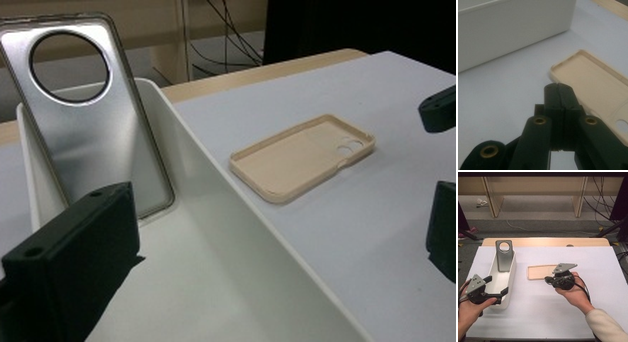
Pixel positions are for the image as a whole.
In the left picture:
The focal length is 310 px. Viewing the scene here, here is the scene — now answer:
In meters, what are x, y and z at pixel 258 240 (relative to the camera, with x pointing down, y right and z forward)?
(0.035, 0.016, 0.158)

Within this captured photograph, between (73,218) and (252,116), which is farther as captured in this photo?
(252,116)

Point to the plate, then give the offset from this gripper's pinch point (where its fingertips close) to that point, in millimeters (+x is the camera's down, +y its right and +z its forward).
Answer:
(84,107), offset (-56, -130, 137)

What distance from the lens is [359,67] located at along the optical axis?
1.802ft

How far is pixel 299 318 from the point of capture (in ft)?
0.476

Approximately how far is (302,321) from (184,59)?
5.809 ft

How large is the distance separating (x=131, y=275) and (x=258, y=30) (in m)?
1.845

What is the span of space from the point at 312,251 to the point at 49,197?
0.191 metres

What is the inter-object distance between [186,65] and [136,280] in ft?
5.541

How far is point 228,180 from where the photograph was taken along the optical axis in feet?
0.558

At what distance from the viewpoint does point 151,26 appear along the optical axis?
5.168ft

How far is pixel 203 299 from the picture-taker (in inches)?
8.44

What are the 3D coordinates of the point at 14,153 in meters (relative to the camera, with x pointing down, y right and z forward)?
(-0.019, -0.227, 0.352)

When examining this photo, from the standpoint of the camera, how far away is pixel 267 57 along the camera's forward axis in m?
1.606

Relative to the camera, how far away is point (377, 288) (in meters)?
0.218

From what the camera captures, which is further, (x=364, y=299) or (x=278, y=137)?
(x=278, y=137)

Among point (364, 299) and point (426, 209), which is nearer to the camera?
point (364, 299)

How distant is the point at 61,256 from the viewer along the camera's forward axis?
64 mm
